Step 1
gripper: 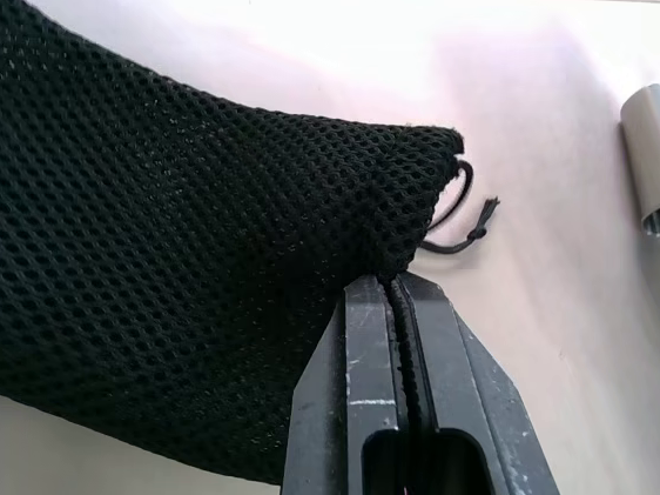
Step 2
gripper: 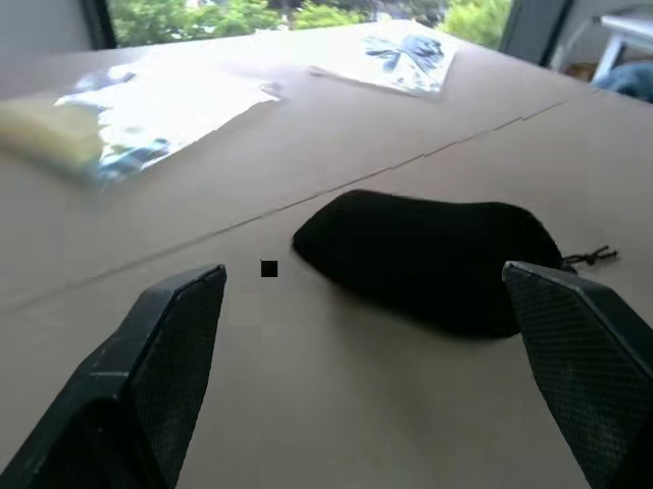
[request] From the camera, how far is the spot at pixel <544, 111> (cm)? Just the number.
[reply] 49.7
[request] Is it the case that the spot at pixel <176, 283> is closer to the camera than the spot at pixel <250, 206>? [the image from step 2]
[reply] Yep
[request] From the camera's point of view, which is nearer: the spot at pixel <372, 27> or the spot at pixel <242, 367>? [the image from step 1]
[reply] spot at pixel <242, 367>
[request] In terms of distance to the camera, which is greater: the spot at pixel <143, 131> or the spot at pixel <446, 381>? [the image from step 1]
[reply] spot at pixel <143, 131>
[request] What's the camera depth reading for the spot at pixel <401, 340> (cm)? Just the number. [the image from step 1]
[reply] 7.0
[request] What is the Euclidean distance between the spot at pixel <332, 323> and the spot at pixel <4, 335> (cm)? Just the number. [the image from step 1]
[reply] 6.2
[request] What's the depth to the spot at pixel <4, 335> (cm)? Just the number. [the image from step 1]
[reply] 8.5
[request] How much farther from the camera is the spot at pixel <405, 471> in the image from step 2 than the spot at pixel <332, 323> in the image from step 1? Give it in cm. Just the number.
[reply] 7.4
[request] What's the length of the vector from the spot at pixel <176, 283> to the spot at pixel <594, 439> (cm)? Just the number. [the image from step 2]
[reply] 8.2
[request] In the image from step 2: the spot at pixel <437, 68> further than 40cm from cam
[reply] Yep
